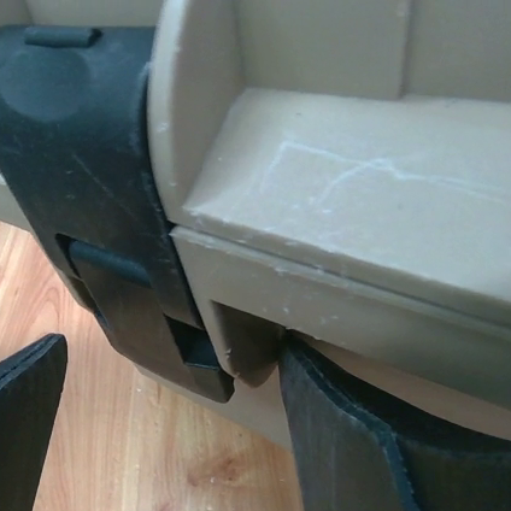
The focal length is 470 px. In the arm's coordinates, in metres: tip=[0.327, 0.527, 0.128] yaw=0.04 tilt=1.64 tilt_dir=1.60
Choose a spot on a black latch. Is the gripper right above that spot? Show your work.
Black latch: pixel (92, 204)
Spot straight below the gripper: (170, 346)
Offset right in the image ≈ -0.001 m
Offset up in the image ≈ -0.015 m, after correcting for the viewing angle (in raw pixels, the point is above the landing spot)
Image right, in the arm's axes = (cos(yaw), sin(yaw)) = (cos(0.04), sin(0.04)) = (0.999, 0.040)
Image up, in the arm's axes = (-sin(yaw), cos(yaw)) = (-0.040, 0.999)
Move = offset right × image right + offset up × image up = -0.001 × (0.999, 0.040) + (-0.015) × (-0.040, 0.999) = (0.000, -0.015) m
Target = tip + move = (0.327, 0.527) + (0.000, -0.015) = (0.327, 0.512) m
Length of the move = √(0.000² + (-0.015)²) = 0.015 m
Lined up (within 0.02 m)? 0.015 < 0.02, so yes
